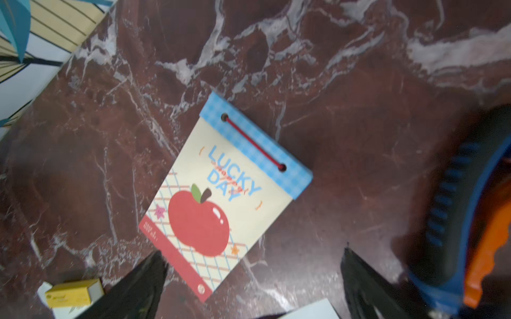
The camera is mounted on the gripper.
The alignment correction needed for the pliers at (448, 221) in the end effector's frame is 4.3 inches to the right and 0.5 inches up.
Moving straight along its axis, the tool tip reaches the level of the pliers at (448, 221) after 0.5 inches.
